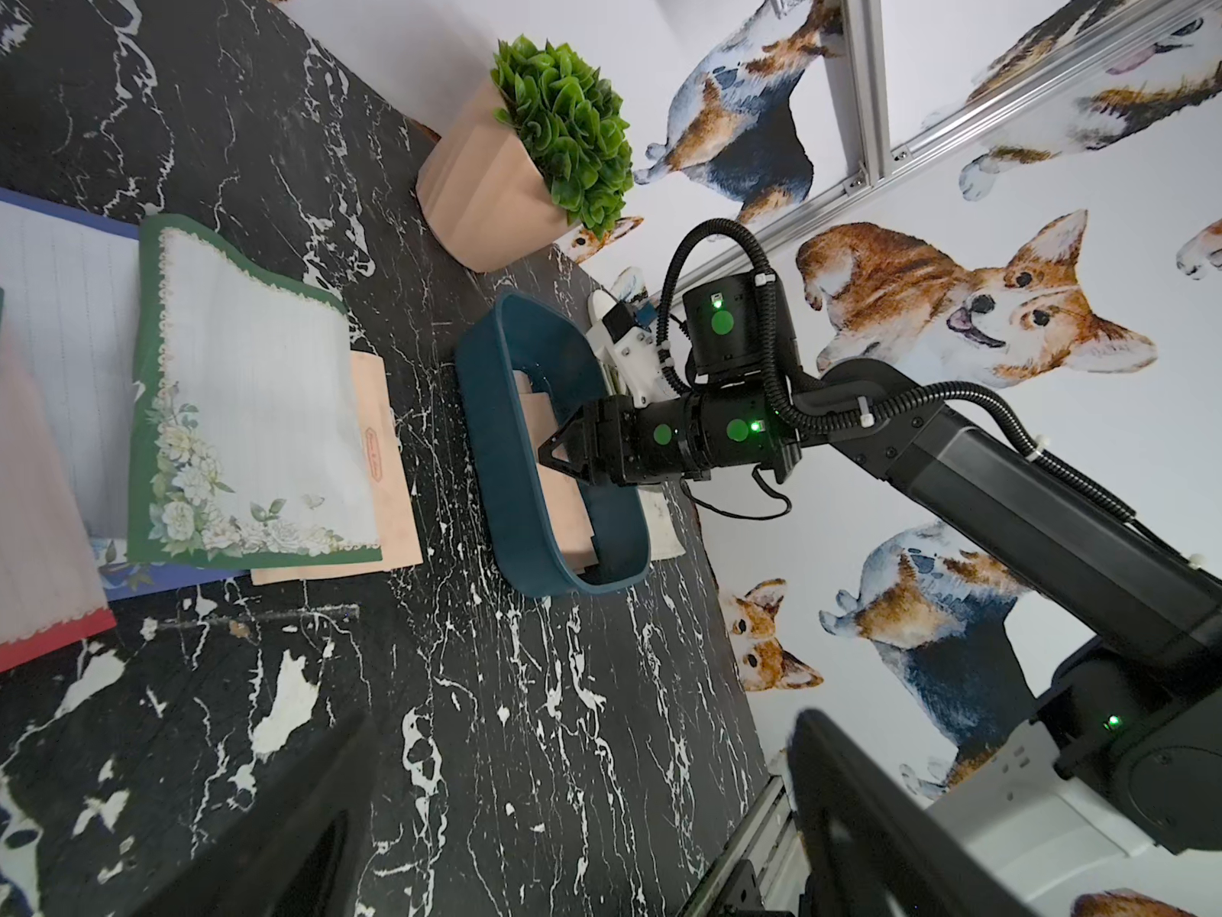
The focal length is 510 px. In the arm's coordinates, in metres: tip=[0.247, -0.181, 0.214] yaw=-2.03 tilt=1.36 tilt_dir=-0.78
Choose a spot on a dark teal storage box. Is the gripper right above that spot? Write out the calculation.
Dark teal storage box: at (528, 338)
Where the gripper would land: (120, 827)
Gap right in the image ≈ 0.134 m
Gap up in the image ≈ 0.371 m
Image right, in the arm's axes = (cos(yaw), sin(yaw)) = (cos(-2.03), sin(-2.03)) = (-0.443, -0.896)
Image up, in the arm's axes = (-sin(yaw), cos(yaw)) = (0.896, -0.443)
Move = gap right · image right + gap up · image up = 0.134 · (-0.443, -0.896) + 0.371 · (0.896, -0.443) = (0.273, -0.284) m
Target = tip + move = (0.247, -0.181) + (0.273, -0.284) = (0.520, -0.465) m
Distance to move = √(0.273² + (-0.284)²) = 0.394 m
Lined up (within 0.02 m)? 0.394 ≥ 0.02, so no
